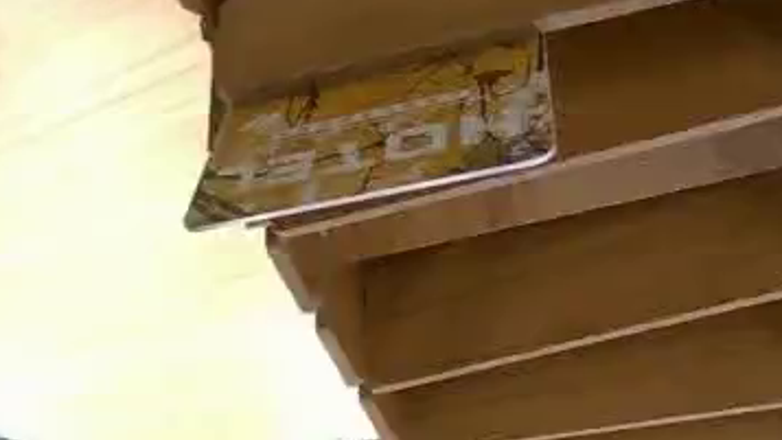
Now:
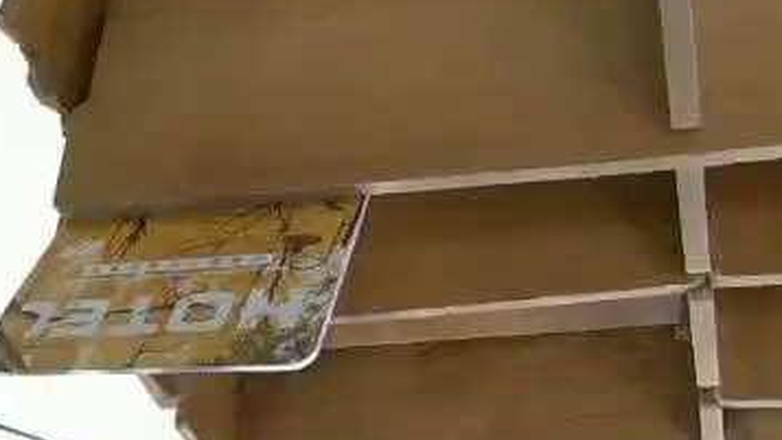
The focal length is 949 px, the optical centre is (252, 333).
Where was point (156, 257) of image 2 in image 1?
[344, 113]
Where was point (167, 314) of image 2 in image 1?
[380, 149]
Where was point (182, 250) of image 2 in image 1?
[370, 104]
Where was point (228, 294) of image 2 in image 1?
[438, 124]
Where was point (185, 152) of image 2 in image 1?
[350, 19]
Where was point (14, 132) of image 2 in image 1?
[81, 99]
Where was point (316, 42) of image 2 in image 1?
out of view
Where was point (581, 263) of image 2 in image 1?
[742, 86]
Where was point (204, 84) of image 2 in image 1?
out of view
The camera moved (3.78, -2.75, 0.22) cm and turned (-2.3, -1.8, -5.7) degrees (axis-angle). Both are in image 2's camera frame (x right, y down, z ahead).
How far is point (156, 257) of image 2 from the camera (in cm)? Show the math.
Match in image 1: (344, 113)
Lens distortion: small
Without the rotation = (344, 113) rotated by (2.3, 1.8, 5.7) degrees = (399, 83)
Shift in x = 399 - 156 = 243 px
Pixels from centre = 399 - 252 = 147 px
Depth = (focal length · move right - pixels from centre · move ahead) / shift = (949 · 3.78 - 147 · 0.22) / 243 = (3587.22 - 32.34) / 243 = 3554.88 / 243 = 14.6 cm
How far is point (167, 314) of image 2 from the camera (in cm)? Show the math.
Match in image 1: (380, 149)
Lens distortion: small
Without the rotation = (380, 149) rotated by (2.3, 1.8, 5.7) degrees = (431, 124)
Shift in x = 431 - 167 = 264 px
Pixels from centre = 431 - 252 = 179 px
Depth = (focal length · move right - pixels from centre · move ahead) / shift = (949 · 3.78 - 179 · 0.22) / 264 = (3587.22 - 39.38) / 264 = 3547.84 / 264 = 13.4 cm
